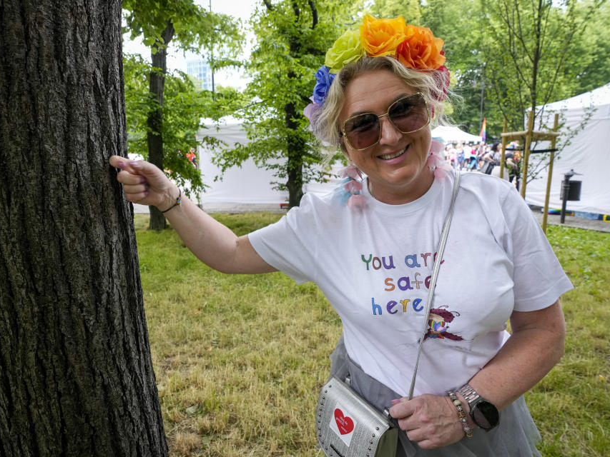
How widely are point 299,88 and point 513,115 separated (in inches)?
146

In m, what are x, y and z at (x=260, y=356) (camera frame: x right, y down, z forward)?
(-0.38, 1.09, 3.48)

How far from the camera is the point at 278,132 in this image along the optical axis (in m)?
9.15

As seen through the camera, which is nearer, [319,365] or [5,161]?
[5,161]

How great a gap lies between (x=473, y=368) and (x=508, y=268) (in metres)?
0.36

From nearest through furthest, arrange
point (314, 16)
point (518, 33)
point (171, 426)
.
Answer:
1. point (171, 426)
2. point (518, 33)
3. point (314, 16)

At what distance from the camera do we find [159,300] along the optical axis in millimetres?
4768

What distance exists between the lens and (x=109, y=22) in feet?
4.47

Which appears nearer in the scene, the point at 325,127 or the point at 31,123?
the point at 31,123

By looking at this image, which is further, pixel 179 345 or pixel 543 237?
pixel 179 345

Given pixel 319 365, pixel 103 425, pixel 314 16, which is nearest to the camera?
pixel 103 425

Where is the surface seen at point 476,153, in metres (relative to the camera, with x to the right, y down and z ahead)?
(7.47, -3.28, 17.86)

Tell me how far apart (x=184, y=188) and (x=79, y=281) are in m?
8.73

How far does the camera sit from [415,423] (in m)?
1.30

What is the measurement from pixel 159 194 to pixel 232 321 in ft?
9.91

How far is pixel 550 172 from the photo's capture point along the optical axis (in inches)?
233

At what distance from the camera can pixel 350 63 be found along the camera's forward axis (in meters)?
1.45

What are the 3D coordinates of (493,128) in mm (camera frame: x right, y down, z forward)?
(16440, -8725, 35882)

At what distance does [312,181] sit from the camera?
12.8 metres

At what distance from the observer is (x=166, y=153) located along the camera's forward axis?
8.90 meters

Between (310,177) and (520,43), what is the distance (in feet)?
18.9

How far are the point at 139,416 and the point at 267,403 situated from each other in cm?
143

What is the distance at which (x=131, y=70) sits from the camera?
696 centimetres
